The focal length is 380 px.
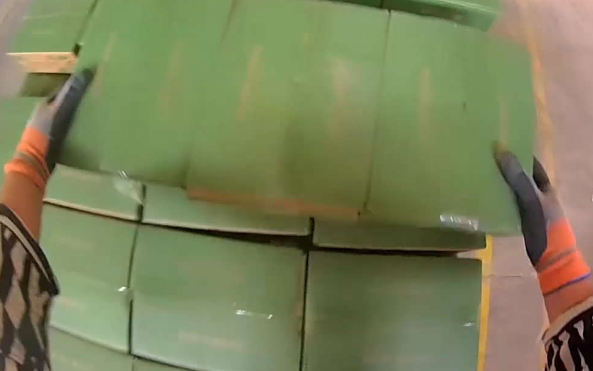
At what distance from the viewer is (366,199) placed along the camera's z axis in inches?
14.86

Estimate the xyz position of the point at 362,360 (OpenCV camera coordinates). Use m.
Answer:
(0.077, 0.227, 0.443)

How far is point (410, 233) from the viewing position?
46.6 centimetres

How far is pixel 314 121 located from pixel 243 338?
0.988ft

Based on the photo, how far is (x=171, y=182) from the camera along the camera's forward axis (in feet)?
1.27

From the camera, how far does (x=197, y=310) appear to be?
486mm

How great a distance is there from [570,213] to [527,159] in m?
1.32

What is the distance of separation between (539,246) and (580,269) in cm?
5.7

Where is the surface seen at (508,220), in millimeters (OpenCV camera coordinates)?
(229, 42, 362)

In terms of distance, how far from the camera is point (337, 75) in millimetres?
393

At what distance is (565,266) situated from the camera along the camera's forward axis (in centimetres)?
31.7

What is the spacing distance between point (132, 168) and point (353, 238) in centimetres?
28.9

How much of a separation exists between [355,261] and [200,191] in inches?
8.86

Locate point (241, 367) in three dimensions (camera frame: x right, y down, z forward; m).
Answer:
(-0.083, 0.245, 0.464)

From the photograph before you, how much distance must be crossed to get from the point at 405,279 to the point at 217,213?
0.861 feet

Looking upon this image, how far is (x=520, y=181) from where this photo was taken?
34.8cm

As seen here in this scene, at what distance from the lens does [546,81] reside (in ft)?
4.64

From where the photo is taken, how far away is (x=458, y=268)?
0.47 m
